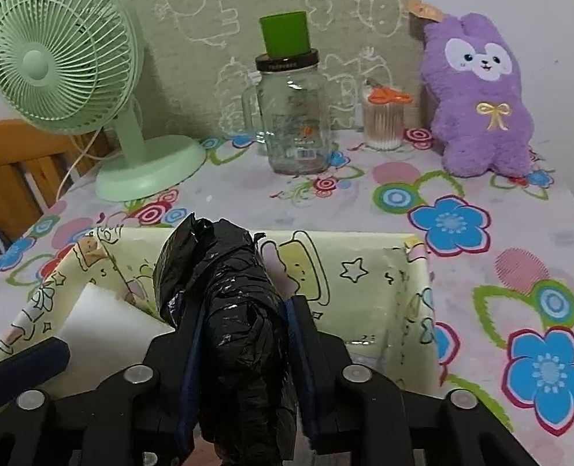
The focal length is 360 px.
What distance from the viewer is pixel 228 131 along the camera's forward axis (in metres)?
0.554

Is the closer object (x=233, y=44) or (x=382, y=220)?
(x=382, y=220)

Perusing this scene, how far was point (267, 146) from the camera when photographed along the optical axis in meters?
0.411

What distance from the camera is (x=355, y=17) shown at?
415mm

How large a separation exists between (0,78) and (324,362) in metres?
0.462

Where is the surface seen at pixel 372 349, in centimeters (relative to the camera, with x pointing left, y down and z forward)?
(-5.2, 6.9, 20.0)

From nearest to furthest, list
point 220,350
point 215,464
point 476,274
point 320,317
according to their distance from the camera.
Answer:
1. point 220,350
2. point 215,464
3. point 320,317
4. point 476,274

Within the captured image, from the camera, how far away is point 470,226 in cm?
30.6

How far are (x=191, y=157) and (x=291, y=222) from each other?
20.5cm

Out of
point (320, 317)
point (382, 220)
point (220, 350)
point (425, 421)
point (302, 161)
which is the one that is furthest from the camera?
point (302, 161)

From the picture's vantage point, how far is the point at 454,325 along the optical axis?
8.93 inches

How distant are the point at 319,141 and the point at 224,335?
0.332m

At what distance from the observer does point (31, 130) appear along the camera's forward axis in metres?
0.556

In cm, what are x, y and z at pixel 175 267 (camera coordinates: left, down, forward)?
(3.8, 1.2, 11.7)

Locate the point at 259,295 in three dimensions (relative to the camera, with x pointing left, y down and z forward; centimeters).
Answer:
(0.8, 1.9, 10.6)

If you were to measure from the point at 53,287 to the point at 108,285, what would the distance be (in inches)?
1.67

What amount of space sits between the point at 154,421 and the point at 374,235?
12.8cm

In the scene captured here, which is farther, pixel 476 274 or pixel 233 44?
pixel 233 44

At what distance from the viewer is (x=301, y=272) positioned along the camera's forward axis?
18.0cm

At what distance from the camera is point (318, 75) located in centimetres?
36.3

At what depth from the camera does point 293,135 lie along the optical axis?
0.385 m

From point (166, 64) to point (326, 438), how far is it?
0.561 metres

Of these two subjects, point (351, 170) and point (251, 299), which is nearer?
point (251, 299)
